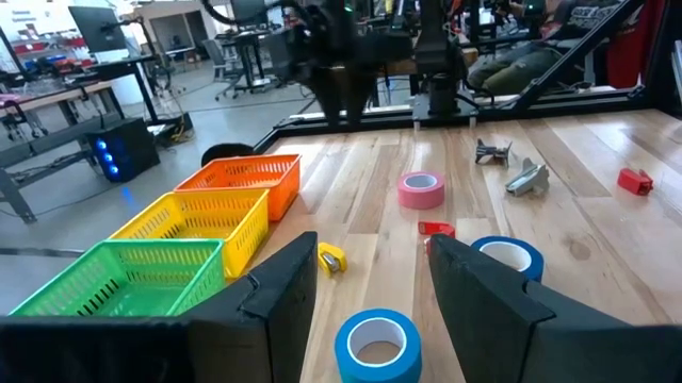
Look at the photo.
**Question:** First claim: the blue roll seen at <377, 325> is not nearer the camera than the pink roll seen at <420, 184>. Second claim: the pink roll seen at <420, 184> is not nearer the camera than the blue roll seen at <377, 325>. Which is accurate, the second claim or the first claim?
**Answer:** the second claim

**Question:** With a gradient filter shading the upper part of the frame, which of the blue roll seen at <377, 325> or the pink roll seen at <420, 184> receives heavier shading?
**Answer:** the pink roll

